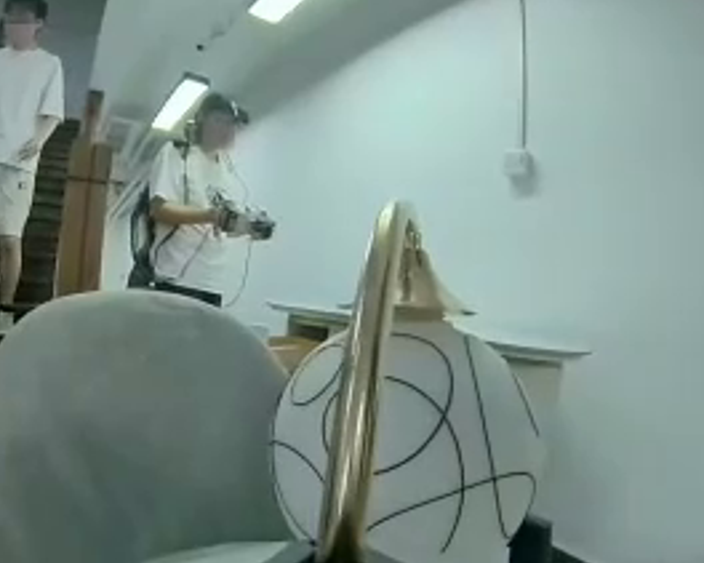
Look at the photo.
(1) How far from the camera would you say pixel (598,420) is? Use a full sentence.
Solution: Seen from the camera, pixel (598,420) lies at a depth of 106.8 centimetres.
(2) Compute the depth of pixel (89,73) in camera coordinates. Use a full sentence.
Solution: Pixel (89,73) appears at a camera distance of 288.0 centimetres.
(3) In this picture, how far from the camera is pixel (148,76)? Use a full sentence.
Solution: The distance from the camera to pixel (148,76) comes out to 312.9 centimetres.
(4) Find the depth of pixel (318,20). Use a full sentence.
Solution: In camera coordinates, pixel (318,20) has a depth of 251.6 centimetres.
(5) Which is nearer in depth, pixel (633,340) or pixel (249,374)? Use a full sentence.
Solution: Looking at pixel (633,340) and pixel (249,374), the camera sits closer to pixel (249,374).
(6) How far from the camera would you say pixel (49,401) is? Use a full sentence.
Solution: In this image, the depth of pixel (49,401) is roughly 25.8 centimetres.
